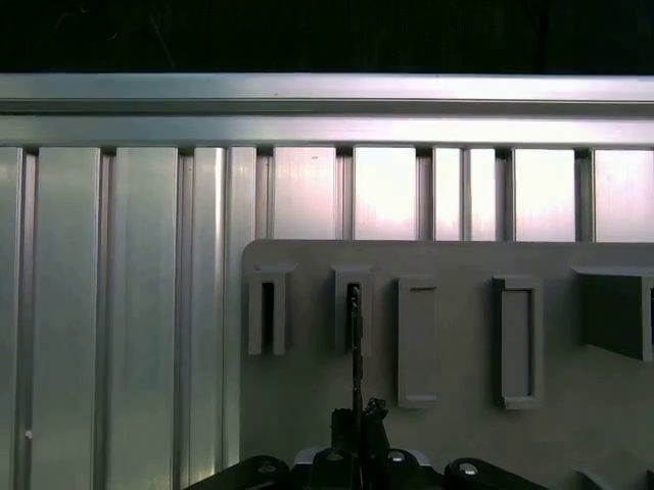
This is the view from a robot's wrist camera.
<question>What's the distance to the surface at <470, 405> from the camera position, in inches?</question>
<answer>Relative to the camera, the surface at <470, 405> sits at a depth of 7.5 in.</answer>
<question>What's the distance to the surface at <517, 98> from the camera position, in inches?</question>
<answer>Relative to the camera, the surface at <517, 98> sits at a depth of 7.9 in.</answer>
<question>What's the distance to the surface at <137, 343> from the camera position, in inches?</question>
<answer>Relative to the camera, the surface at <137, 343> sits at a depth of 7.8 in.</answer>
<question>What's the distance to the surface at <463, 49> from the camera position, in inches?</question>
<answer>Relative to the camera, the surface at <463, 49> sits at a depth of 38.8 in.</answer>
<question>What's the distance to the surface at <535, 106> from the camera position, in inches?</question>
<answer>Relative to the camera, the surface at <535, 106> sits at a depth of 7.9 in.</answer>
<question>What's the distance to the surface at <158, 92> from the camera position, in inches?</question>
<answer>Relative to the camera, the surface at <158, 92> sits at a depth of 7.9 in.</answer>
